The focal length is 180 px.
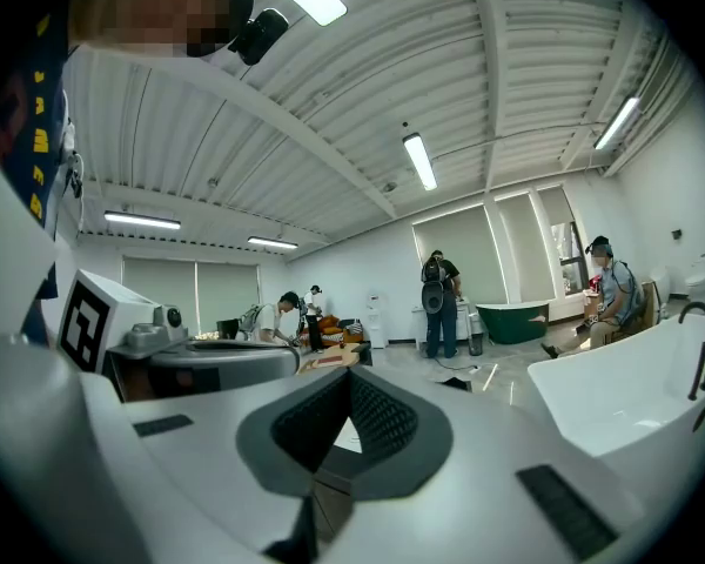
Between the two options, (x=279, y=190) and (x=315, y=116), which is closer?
(x=315, y=116)

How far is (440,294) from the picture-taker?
2.479 metres

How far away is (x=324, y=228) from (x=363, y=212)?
1100mm

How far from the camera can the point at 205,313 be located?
362.1 cm

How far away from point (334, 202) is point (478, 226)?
2913 mm

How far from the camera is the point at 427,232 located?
3588mm

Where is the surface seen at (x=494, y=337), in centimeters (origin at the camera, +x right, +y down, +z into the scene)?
(241.4, 95.6, 248.0)

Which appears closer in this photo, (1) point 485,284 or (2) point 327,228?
(1) point 485,284

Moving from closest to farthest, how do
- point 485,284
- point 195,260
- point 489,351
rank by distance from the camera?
point 489,351 → point 485,284 → point 195,260

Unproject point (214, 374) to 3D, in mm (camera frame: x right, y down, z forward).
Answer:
(-90, 61, 90)

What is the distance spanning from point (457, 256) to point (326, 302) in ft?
11.284

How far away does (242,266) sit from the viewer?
15.076ft

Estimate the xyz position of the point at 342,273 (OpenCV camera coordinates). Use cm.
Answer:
(-26.1, -23.1, 459.0)

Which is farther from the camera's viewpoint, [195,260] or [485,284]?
[195,260]

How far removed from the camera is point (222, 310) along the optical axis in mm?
3985

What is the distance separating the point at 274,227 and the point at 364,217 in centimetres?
202.5

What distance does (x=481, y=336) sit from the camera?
105.45 inches

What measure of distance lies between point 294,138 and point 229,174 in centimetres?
107.4

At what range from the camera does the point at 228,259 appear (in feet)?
13.729

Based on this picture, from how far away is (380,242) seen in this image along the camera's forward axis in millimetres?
4090

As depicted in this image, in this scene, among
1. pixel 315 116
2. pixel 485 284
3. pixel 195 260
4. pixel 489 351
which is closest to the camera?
pixel 315 116

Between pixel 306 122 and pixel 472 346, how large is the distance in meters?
3.694

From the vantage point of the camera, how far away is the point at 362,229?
13.560ft
